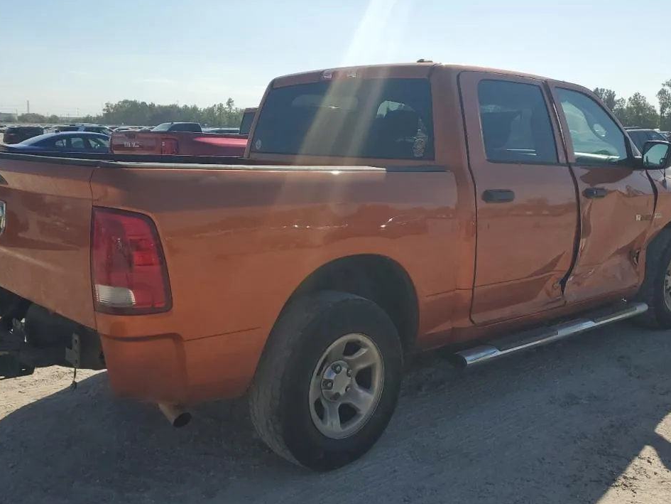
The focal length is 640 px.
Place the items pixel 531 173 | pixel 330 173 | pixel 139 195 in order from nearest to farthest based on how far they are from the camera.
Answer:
pixel 139 195, pixel 330 173, pixel 531 173

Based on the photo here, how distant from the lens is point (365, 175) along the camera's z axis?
123 inches

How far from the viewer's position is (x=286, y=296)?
9.37 feet

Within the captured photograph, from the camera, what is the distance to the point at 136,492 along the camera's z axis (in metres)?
2.99

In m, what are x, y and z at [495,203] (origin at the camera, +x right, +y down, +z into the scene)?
(0.92, -0.28, 3.70)

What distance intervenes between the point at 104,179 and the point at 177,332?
2.13 feet

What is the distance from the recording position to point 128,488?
3.01 m

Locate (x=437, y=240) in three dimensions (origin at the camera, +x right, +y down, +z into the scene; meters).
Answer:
(0.54, -0.06, 3.42)

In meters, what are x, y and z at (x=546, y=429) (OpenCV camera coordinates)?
(1.21, 1.02, 3.71)

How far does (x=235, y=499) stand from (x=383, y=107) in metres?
2.40

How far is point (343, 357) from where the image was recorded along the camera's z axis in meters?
3.19

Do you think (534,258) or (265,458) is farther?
(534,258)

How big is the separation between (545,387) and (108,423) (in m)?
2.78

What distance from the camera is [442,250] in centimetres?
347

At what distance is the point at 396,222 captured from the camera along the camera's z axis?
322 centimetres

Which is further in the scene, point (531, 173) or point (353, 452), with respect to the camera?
point (531, 173)

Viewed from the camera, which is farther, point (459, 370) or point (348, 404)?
point (459, 370)

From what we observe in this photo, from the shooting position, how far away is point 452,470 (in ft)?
10.6

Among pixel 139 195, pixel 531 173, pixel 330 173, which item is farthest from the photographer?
pixel 531 173

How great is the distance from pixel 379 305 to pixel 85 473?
1699 mm

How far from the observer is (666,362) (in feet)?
15.8

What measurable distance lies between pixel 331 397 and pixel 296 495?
0.48 m

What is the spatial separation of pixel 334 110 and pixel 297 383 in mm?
1998
